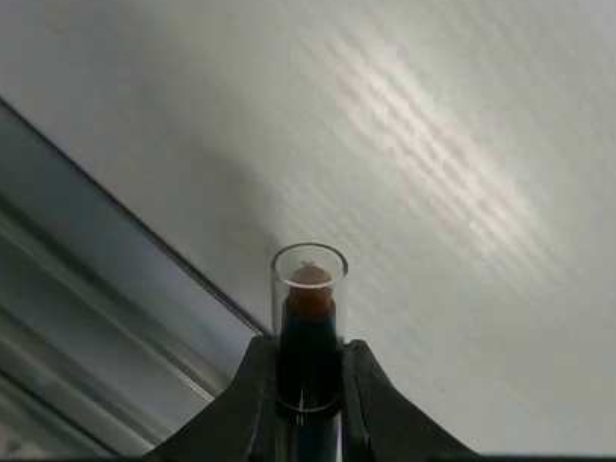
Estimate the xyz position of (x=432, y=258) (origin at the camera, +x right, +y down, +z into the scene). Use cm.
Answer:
(3.7, 0.8, 17.8)

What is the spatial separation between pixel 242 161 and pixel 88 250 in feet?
0.17

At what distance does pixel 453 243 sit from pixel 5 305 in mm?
131

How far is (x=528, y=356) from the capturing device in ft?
0.63

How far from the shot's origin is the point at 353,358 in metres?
0.12

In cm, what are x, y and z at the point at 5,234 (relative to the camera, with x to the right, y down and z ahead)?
(-8.3, 0.1, 16.5)

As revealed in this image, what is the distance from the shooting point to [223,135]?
16.1 centimetres

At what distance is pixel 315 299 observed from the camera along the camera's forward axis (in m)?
0.12

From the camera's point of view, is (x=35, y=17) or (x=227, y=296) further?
(x=227, y=296)

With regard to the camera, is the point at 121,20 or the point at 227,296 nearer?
the point at 121,20

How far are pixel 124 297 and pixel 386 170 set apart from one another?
8.4 cm

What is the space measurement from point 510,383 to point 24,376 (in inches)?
6.05

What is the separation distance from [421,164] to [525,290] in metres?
0.05

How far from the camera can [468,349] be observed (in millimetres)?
188

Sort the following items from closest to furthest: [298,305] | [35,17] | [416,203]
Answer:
1. [298,305]
2. [35,17]
3. [416,203]

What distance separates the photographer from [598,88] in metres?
0.17

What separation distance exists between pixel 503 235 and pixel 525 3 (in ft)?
0.21

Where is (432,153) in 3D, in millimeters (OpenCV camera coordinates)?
(35, -22, 168)

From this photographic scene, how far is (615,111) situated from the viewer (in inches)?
6.68

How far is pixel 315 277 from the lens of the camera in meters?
0.12

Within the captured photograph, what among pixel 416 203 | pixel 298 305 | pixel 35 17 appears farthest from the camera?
pixel 416 203

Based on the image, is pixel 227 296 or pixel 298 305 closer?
pixel 298 305

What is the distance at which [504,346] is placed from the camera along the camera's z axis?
0.620ft
